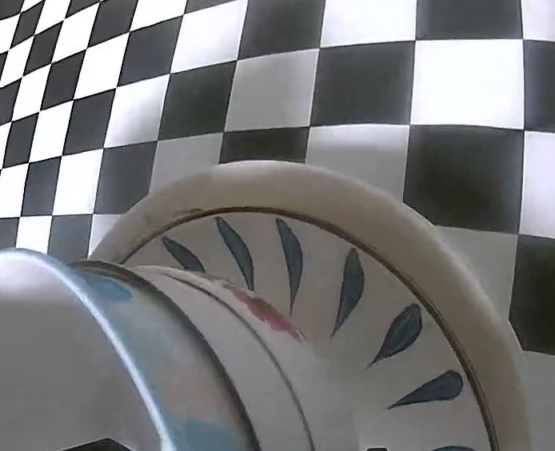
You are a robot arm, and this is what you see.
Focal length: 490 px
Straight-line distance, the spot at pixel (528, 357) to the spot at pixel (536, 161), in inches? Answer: approx. 2.7 in
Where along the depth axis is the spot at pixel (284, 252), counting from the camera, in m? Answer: approx. 0.160 m
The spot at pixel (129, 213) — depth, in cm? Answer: approx. 18.5 cm
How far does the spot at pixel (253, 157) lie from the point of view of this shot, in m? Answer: approx. 0.215 m
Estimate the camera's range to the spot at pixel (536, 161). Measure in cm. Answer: approx. 15.5 cm
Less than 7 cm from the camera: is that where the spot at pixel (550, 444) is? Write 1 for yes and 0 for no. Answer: 0
